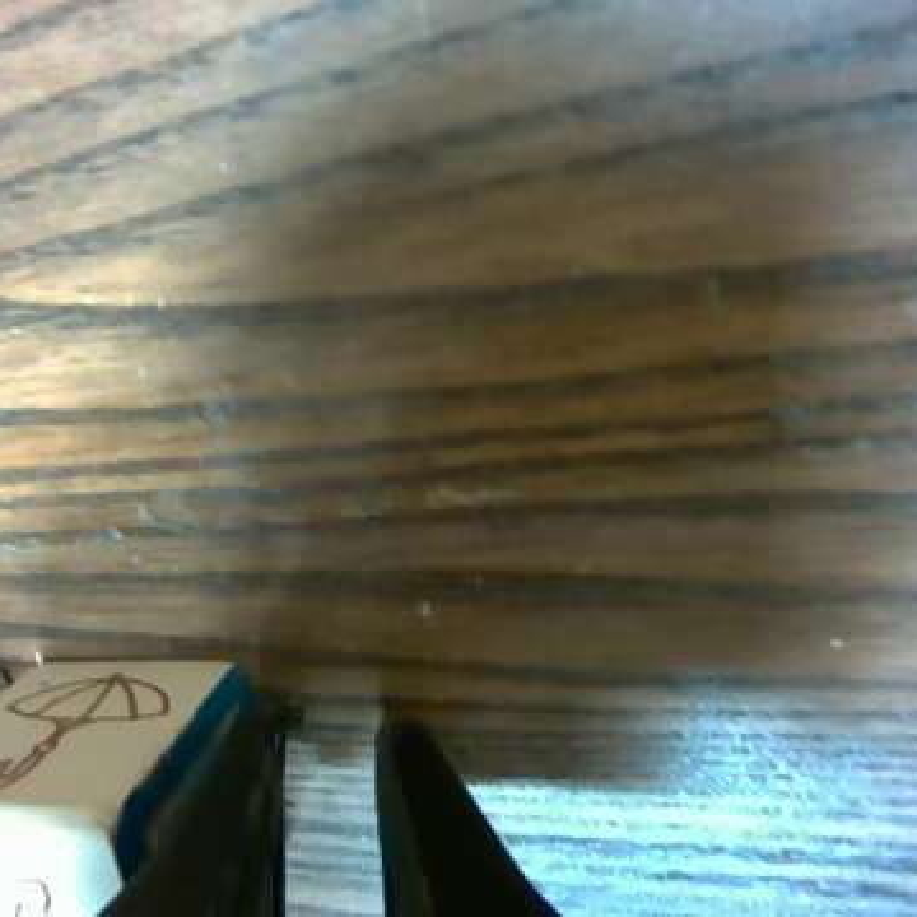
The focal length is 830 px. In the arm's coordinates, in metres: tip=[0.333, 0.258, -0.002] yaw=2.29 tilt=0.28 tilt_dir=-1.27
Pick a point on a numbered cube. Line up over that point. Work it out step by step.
Numbered cube: at (14, 826)
Where the gripper would land: (366, 725)
Gap right in the image: about -0.028 m
Gap up in the image: about 0.003 m
Image right, in the arm's axes = (cos(yaw), sin(yaw)) = (cos(2.29), sin(2.29)) = (-0.659, 0.752)
Image up, in the arm's axes = (-sin(yaw), cos(yaw)) = (-0.752, -0.659)
Move = gap right * image right + gap up * image up = -0.028 * (-0.659, 0.752) + 0.003 * (-0.752, -0.659) = (0.016, -0.023) m
Target = tip + move = (0.333, 0.258) + (0.016, -0.023) = (0.349, 0.235) m
Distance to move = sqrt(0.016^2 + (-0.023)^2) = 0.028 m
Already lined up (within 0.02 m)? 0.028 >= 0.02, so no
